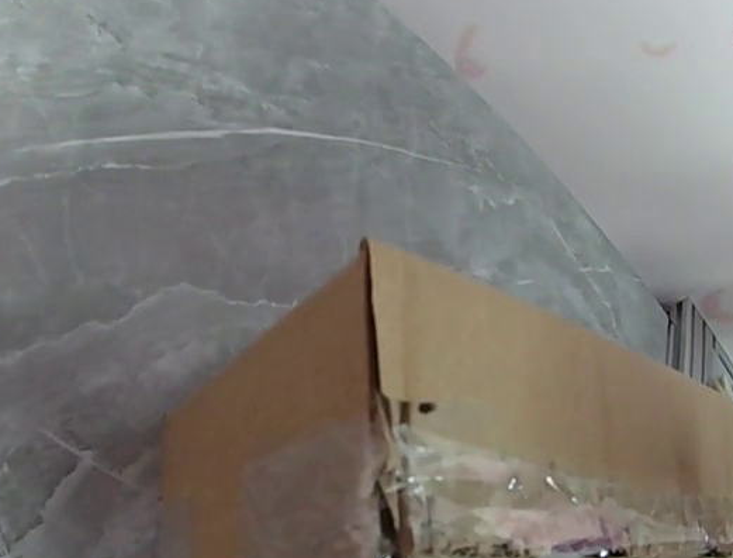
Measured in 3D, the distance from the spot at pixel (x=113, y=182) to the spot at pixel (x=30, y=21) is one hundred twenty-eight millimetres.
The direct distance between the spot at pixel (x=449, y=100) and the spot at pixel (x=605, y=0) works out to one hundred ninety-six millimetres.
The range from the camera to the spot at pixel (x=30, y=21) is two hundred eighty-three millimetres.
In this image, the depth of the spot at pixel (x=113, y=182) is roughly two hundred seventy-nine millimetres.
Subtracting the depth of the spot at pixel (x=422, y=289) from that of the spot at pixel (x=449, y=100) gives three hundred fifty-one millimetres.
